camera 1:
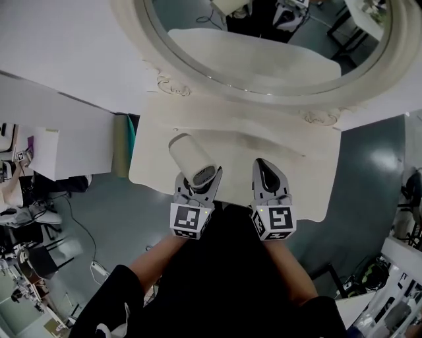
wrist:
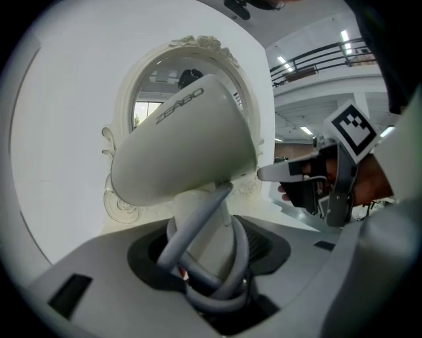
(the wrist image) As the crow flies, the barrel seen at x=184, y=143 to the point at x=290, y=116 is 397 cm.
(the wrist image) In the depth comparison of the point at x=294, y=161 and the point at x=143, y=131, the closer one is the point at x=143, y=131.
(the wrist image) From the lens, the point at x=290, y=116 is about 251 cm away.
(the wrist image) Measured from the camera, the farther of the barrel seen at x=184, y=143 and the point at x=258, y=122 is the point at x=258, y=122.
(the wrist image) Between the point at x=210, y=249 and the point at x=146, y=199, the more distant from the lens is the point at x=146, y=199.
